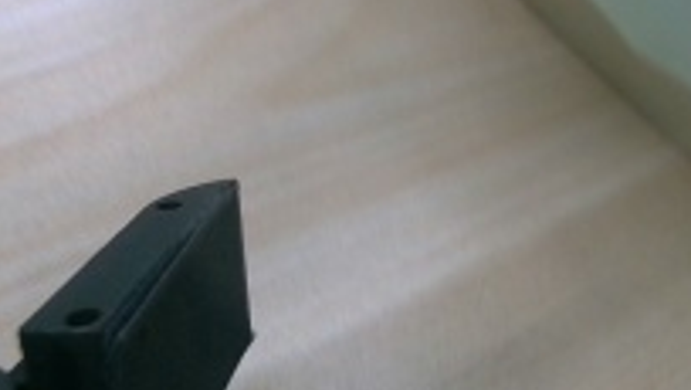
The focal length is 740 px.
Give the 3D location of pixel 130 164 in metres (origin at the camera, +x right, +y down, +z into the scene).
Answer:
(-0.041, -0.006, 0.151)

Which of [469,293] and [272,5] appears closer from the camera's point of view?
[469,293]

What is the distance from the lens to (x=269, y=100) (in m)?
0.161

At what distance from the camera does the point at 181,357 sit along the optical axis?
0.274 feet

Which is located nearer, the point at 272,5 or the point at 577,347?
the point at 577,347

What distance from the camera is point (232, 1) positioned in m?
0.176

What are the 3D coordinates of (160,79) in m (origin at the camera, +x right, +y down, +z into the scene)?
(-0.039, -0.025, 0.163)

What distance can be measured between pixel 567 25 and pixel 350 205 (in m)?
0.073

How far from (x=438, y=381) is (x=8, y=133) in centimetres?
9.6

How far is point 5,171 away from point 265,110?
5.0 cm

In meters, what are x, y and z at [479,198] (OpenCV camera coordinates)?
(0.028, 0.001, 0.150)

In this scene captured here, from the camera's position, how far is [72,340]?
69 millimetres

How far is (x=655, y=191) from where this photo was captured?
0.502 ft

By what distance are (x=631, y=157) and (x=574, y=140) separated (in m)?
0.013

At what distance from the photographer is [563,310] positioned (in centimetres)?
13.8

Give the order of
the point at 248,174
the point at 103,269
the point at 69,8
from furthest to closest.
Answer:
the point at 69,8 → the point at 248,174 → the point at 103,269

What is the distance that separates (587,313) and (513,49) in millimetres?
68

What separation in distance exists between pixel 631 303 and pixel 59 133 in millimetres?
118

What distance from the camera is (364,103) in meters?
0.162

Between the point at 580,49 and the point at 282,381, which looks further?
the point at 580,49

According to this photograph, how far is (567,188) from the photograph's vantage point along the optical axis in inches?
6.01

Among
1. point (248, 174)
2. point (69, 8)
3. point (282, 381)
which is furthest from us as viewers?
point (69, 8)

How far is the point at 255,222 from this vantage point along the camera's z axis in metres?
0.145
